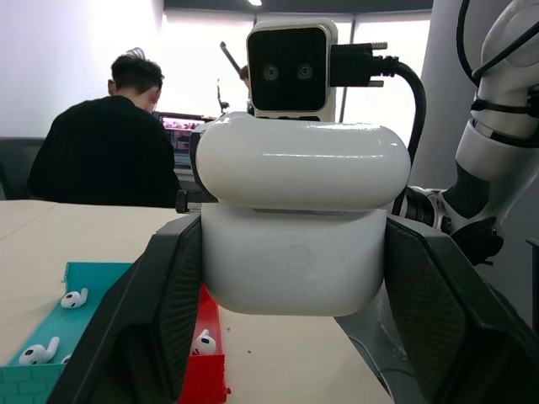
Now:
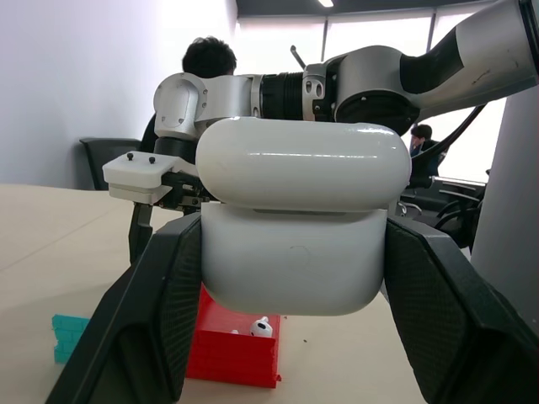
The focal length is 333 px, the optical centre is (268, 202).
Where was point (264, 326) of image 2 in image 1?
[207, 341]
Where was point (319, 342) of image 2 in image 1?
[262, 350]
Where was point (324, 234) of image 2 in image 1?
moved
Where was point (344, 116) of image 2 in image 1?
hidden
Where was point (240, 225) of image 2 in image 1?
moved
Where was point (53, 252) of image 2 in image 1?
out of view
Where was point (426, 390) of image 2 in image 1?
on the gripper
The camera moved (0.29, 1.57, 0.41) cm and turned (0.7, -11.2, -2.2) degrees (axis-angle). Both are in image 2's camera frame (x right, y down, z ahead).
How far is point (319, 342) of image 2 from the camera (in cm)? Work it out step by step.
Same point in image 1: (262, 350)
Lens distortion: small
Corrected for the turn = (262, 350) rotated by (-0.7, 11.2, 2.2) degrees = (322, 358)
Parallax in y = 358 - 342 = 16 px
Pixels from centre = 358 - 202 = 156 px
Depth = (focal length · move down - pixels from centre · move ahead) / parallax = (333 · 1.57 - 156 · 0.41) / 16 = (522.81 - 63.96) / 16 = 458.85 / 16 = 28.7 cm
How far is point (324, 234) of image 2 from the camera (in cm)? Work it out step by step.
Same point in image 1: it moved, so can't triangulate
Depth ≈ 8.5 cm
